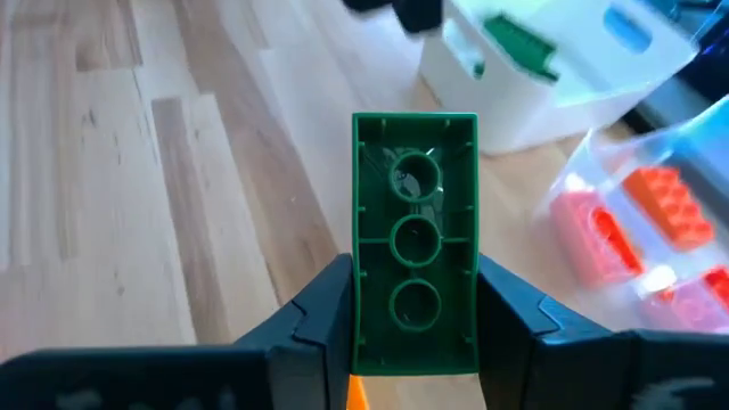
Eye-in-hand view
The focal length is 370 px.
Range to the green block at (x=415, y=228)? A rough figure will do.
9cm
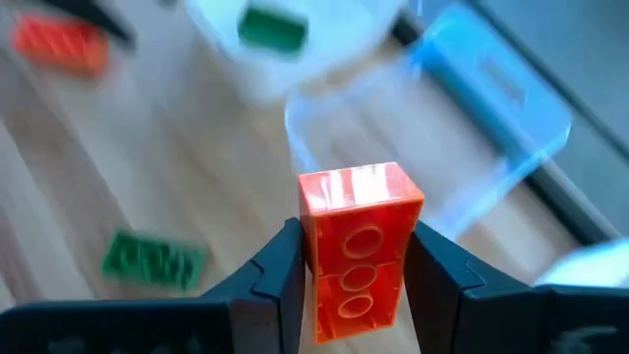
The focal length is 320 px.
Range to the spot at pixel (x=202, y=93)? A rough figure will do.
30cm
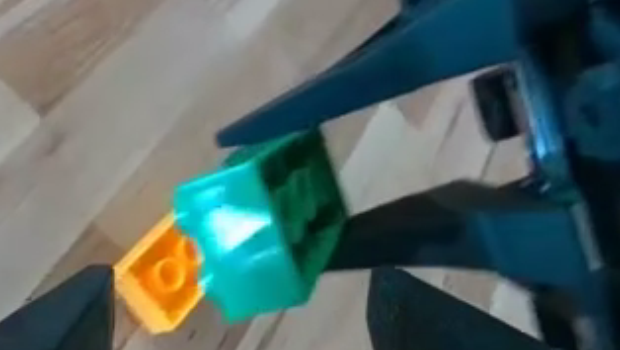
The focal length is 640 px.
Range to the orange block at (x=158, y=271)? A rough figure will do.
25cm
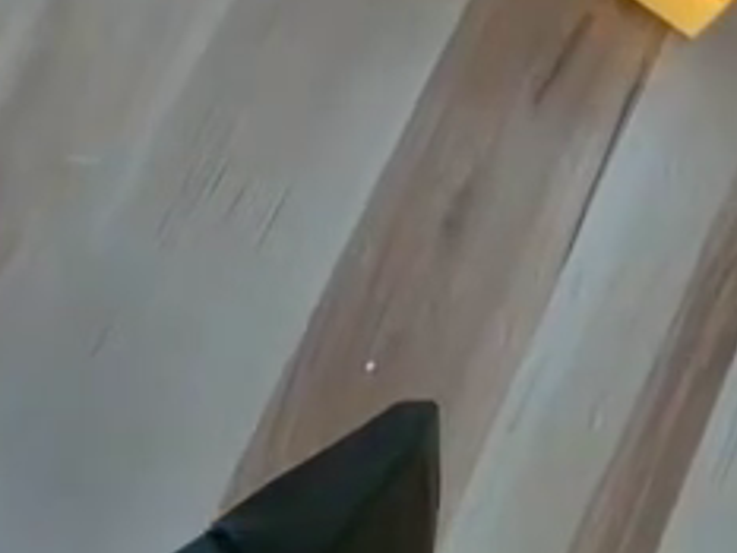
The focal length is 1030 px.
Range to the spot at pixel (x=178, y=317)? A rough figure will do.
22cm
